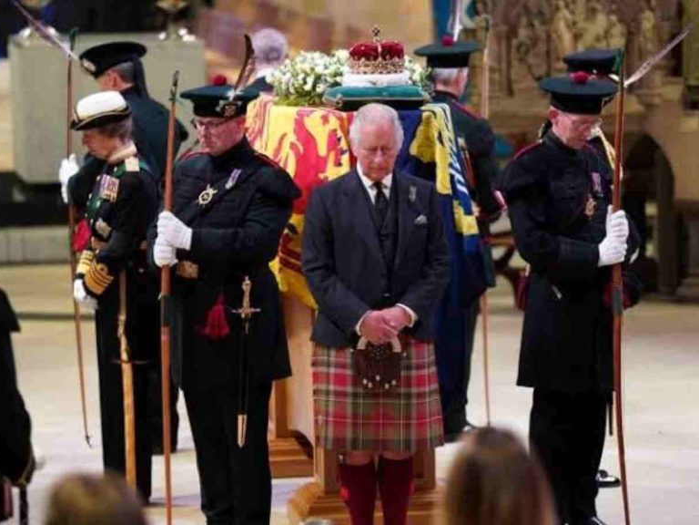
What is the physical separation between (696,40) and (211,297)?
14562 millimetres

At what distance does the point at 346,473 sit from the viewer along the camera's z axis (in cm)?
1745

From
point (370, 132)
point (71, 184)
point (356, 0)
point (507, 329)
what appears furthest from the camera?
point (356, 0)

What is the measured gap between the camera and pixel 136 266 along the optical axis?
768 inches

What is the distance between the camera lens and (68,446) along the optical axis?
22993mm

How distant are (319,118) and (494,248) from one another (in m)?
16.9

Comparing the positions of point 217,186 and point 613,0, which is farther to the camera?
point 613,0

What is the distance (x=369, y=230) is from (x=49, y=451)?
19.5ft

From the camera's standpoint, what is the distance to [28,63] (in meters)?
38.2

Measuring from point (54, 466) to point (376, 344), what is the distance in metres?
5.30

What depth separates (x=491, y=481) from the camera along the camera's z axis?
365 inches

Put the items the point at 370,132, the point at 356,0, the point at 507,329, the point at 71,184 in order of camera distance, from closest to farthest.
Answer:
1. the point at 370,132
2. the point at 71,184
3. the point at 507,329
4. the point at 356,0

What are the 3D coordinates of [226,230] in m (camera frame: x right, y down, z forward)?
(-0.45, -0.12, 17.38)

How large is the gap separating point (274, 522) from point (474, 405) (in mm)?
5662

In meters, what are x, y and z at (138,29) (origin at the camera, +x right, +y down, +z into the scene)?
(-2.27, -2.51, 51.83)

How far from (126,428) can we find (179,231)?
8.32ft

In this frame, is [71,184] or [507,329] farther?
[507,329]

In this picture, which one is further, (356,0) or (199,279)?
(356,0)

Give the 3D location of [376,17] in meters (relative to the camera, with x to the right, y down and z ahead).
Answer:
(0.24, -2.19, 43.06)

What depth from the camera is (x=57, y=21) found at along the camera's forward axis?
166 feet

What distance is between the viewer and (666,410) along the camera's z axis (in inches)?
960

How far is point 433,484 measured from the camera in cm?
1898

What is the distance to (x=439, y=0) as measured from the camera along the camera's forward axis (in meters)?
40.8
